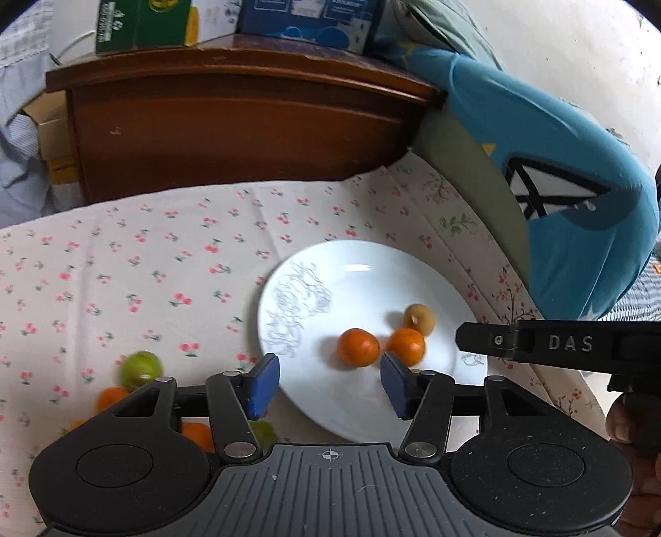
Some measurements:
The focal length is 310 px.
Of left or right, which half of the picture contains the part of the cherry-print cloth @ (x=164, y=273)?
Left.
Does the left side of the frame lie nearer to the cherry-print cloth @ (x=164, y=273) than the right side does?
Yes.
